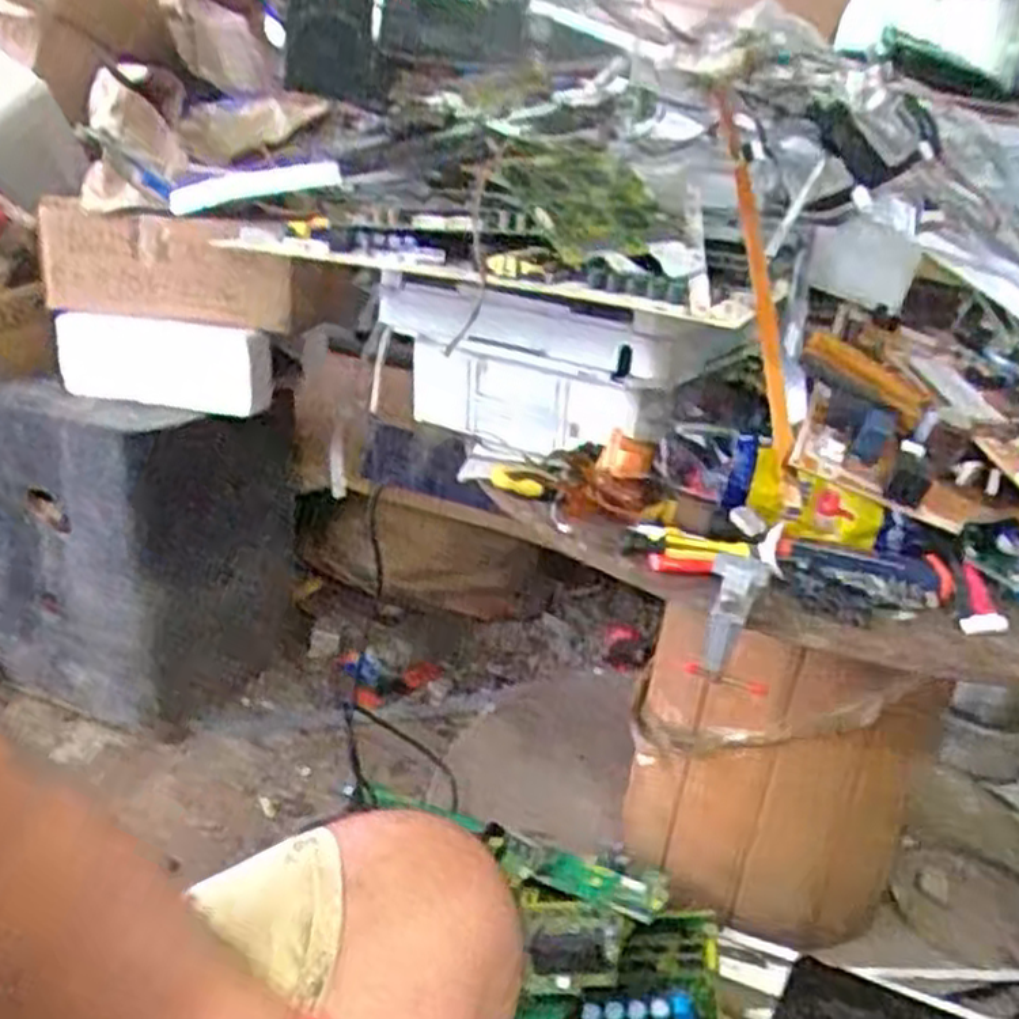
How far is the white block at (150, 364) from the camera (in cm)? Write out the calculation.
Opposite edges: (57, 351), (273, 378)
True span ≈ 26.2 cm
Apparent span = √((273 - 57)² + (378 - 351)²) = 218 px
Focal length ≈ 1000 px
Distance = focal length · true span / apparent span = 1000 · 26.2 / 218 = 120.2 cm
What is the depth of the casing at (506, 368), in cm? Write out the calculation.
Opposite edges: (379, 323), (662, 388)
True span ≈ 25.4 cm
Apparent span = √((662 - 379)² + (388 - 323)²) = 290 px
Distance = focal length · true span / apparent span = 1000 · 25.4 / 290 = 87.6 cm
